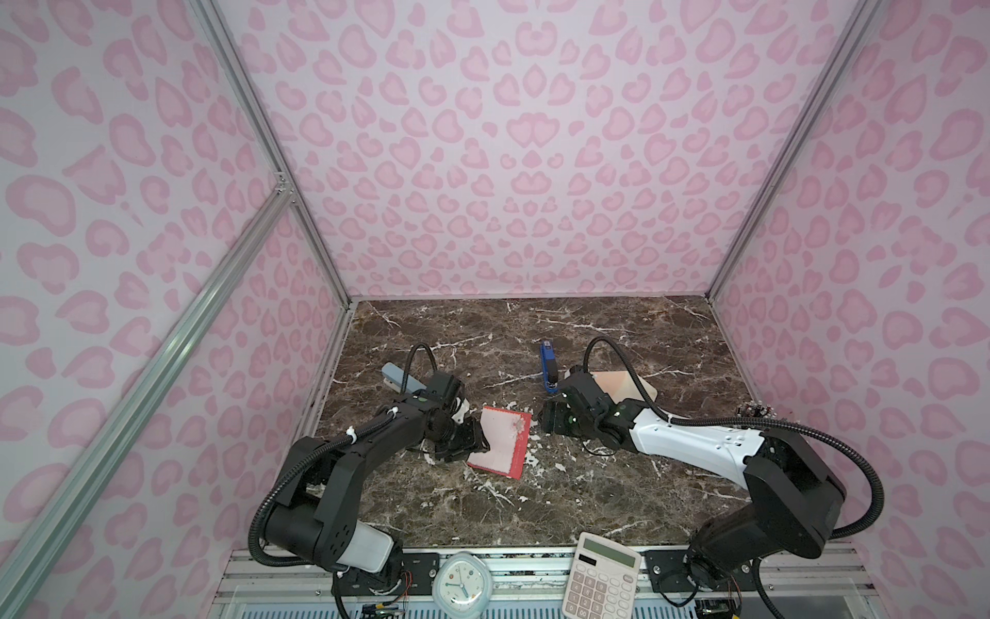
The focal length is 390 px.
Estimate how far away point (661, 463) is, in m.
0.891
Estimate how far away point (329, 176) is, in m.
0.961
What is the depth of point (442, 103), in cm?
84.8
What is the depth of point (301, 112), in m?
0.849
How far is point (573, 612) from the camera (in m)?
0.697
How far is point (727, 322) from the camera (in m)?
1.209
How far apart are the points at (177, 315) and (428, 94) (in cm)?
64.7
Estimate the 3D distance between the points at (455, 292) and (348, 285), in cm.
34.2
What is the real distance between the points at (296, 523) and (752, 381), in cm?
111.8
